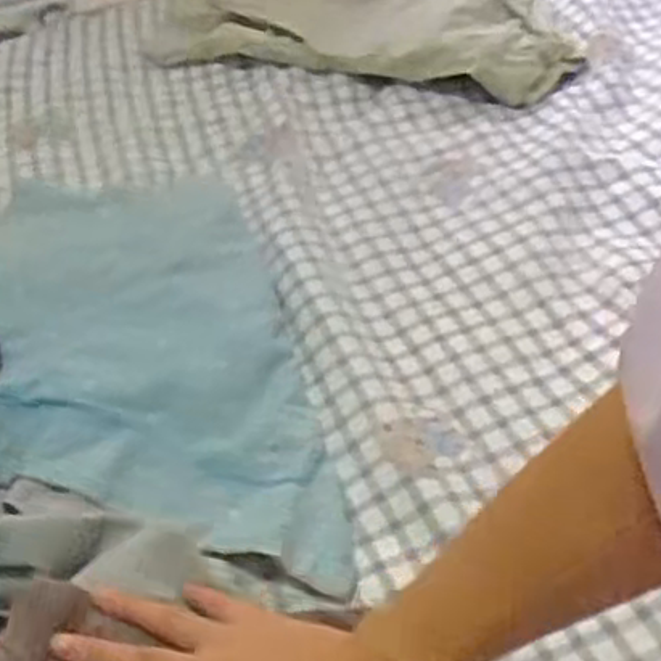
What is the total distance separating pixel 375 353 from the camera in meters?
0.682

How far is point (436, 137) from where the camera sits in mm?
870

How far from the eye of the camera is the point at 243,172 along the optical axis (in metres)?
0.839

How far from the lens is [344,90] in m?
0.927

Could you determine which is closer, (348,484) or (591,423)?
(591,423)

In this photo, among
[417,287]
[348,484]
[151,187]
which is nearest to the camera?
[348,484]

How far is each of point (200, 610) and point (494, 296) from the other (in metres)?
0.313

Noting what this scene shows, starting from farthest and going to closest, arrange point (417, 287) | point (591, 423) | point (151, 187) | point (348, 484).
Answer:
1. point (151, 187)
2. point (417, 287)
3. point (348, 484)
4. point (591, 423)

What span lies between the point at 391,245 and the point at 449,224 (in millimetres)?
48

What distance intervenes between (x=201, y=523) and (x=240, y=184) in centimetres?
32.8

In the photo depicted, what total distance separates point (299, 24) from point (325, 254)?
300mm

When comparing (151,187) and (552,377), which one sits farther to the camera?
(151,187)

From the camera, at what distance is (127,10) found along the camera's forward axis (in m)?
1.078

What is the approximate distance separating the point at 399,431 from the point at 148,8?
61.5 cm

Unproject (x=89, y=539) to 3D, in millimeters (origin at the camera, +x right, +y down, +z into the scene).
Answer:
(-126, 109, 547)

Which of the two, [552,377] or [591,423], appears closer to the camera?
[591,423]

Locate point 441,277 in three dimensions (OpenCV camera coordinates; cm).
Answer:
(7.5, -3.7, 73.7)

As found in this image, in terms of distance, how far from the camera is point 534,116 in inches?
34.70

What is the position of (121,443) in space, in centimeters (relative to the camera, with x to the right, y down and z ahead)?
(-12.0, 6.4, 60.0)

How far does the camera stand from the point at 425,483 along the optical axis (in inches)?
23.66

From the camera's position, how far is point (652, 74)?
92.0cm

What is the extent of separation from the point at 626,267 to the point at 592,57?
0.286 meters

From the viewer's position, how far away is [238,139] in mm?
877
